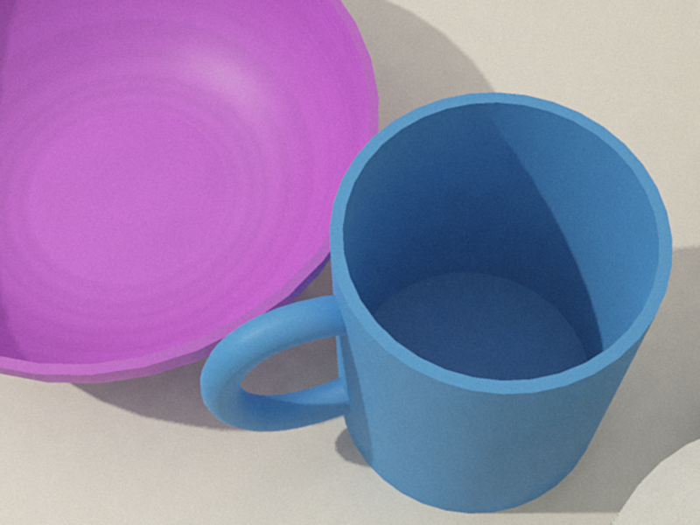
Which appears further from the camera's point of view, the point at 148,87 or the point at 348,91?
the point at 148,87

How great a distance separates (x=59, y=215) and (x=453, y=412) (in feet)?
0.551

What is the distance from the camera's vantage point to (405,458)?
311 millimetres

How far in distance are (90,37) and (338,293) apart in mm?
175

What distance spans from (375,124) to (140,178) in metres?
0.089

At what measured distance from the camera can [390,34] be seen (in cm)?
41.5

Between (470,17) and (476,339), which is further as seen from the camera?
(470,17)

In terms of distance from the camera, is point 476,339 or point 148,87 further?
point 148,87

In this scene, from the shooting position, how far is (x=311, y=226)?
1.178 ft

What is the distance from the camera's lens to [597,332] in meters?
0.337

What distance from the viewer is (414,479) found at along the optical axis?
1.061 ft

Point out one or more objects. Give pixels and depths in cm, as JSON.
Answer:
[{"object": "mug", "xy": [472, 290], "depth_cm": 36.5}]

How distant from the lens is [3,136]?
0.390 metres

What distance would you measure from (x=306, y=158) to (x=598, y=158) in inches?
4.52

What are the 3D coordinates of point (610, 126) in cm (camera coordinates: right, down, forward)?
(8.7, -4.5, 39.6)

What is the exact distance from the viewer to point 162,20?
1.307ft

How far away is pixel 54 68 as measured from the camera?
15.65 inches

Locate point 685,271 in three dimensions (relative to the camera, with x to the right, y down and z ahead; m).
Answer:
(0.105, 0.003, 0.371)
